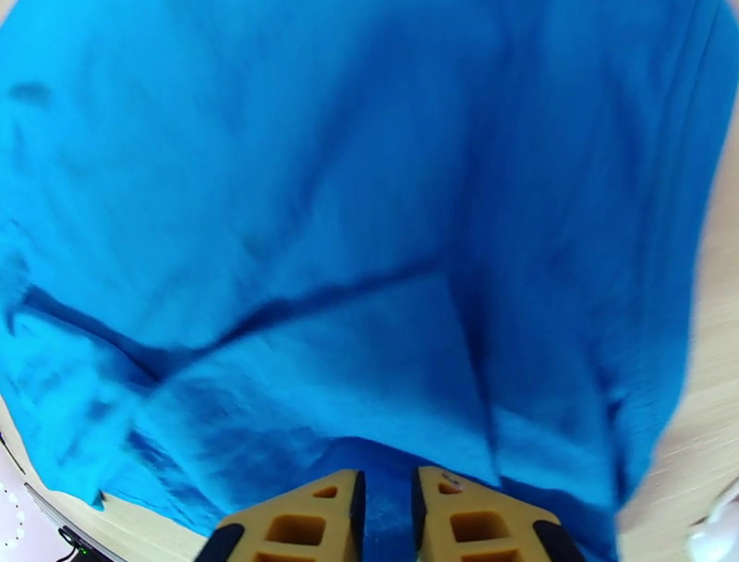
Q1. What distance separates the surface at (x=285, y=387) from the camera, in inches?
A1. Looks like 4.8 in.

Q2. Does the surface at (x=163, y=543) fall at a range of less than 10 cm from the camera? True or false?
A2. False

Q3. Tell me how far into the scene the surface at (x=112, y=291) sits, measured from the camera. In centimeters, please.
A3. Approximately 13.4 cm.

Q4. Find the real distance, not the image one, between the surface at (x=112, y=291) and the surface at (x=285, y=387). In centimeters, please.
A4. It comes to 9.0 cm.

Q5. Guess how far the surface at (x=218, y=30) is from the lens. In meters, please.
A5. Its depth is about 0.092 m.

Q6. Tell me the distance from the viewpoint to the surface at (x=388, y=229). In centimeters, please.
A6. Approximately 10.2 cm.

